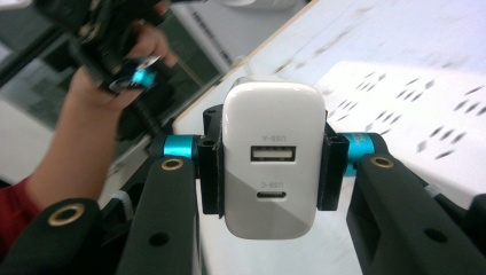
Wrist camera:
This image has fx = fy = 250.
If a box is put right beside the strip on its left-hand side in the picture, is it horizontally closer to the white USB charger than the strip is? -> Yes
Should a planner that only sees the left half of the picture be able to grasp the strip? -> No
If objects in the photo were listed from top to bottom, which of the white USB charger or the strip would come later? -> The white USB charger
